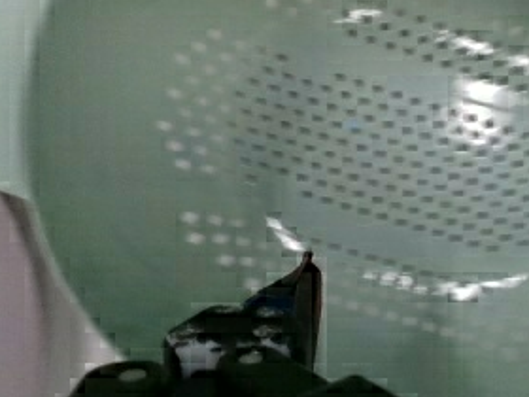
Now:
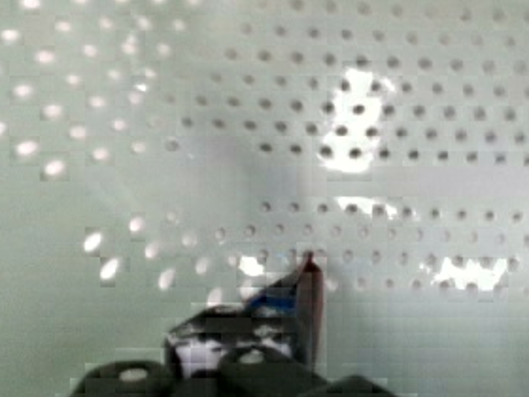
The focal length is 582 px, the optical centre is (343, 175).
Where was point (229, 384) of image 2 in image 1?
on the gripper
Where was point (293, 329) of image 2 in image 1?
on the gripper
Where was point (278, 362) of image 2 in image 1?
on the gripper
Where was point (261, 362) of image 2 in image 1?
on the gripper
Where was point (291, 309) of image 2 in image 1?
on the gripper
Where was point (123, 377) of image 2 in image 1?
on the gripper
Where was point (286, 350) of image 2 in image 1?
on the gripper
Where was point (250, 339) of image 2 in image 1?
on the gripper
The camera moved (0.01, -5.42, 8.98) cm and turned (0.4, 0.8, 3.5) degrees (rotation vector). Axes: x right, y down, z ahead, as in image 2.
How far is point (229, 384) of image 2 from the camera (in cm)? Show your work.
Match in image 1: it moves with the camera, so can't triangulate
Depth by eye ≈ 9.9 cm
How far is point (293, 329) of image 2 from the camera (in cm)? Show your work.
Match in image 1: it moves with the camera, so can't triangulate
Depth by eye ≈ 11.5 cm
